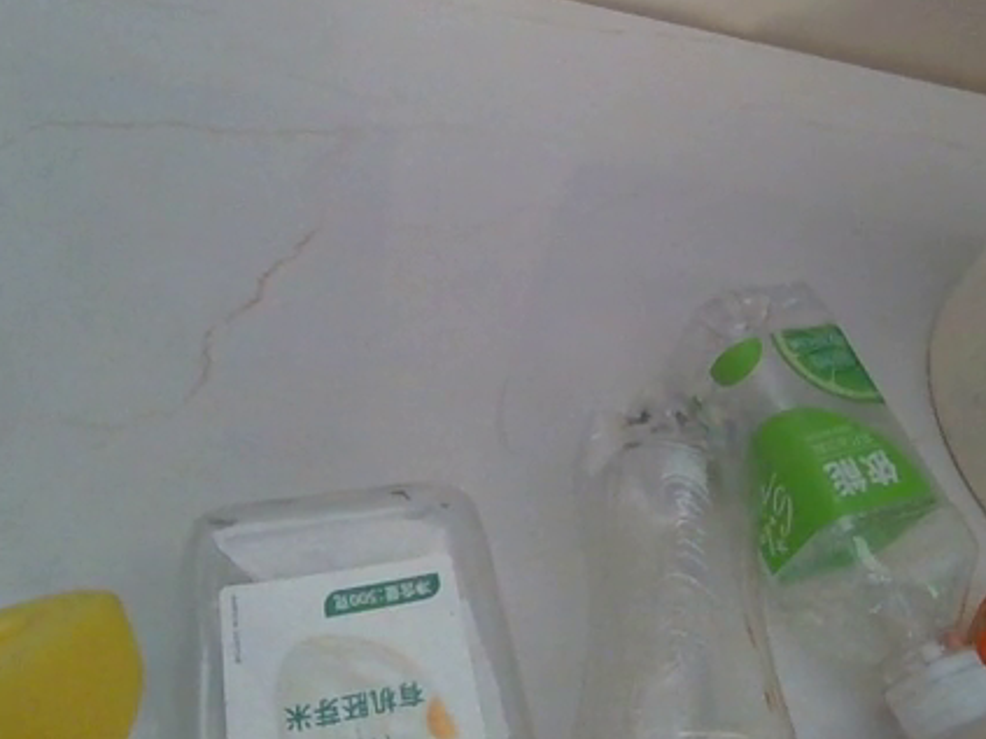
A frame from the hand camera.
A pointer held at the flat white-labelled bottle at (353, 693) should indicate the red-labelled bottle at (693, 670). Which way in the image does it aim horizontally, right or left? right
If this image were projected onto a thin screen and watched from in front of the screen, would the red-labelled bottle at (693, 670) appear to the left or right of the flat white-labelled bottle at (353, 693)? right
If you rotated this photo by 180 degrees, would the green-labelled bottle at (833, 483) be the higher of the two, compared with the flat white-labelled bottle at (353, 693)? no
